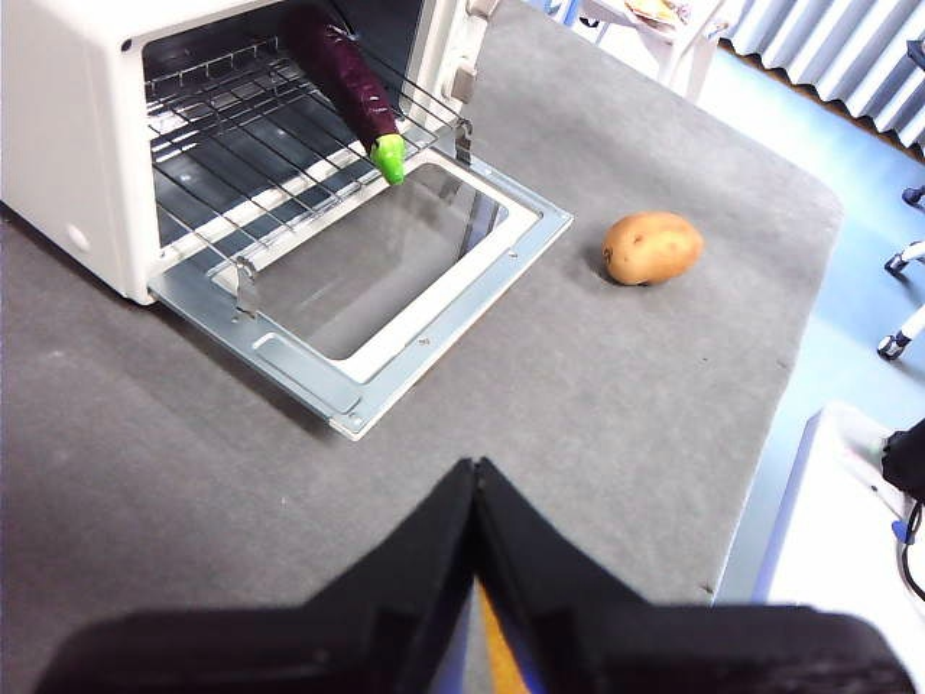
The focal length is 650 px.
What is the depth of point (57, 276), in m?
0.43
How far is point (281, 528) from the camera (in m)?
0.37
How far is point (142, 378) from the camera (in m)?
0.41
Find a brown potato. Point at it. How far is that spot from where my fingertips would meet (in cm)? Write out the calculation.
Where the fingertips would meet: at (478, 505), depth ≈ 12.3 cm
Brown potato: at (654, 246), depth ≈ 55.7 cm
Forward = object depth - fingertip depth = 55.7 - 12.3 = 43.4 cm
Right of the fingertips ≈ 15.2 cm
Down from the fingertips ≈ -11.6 cm
Distance = √(forward² + right² + down²) = √(43.4² + 15.2² + (-11.6)²) = 47.4 cm
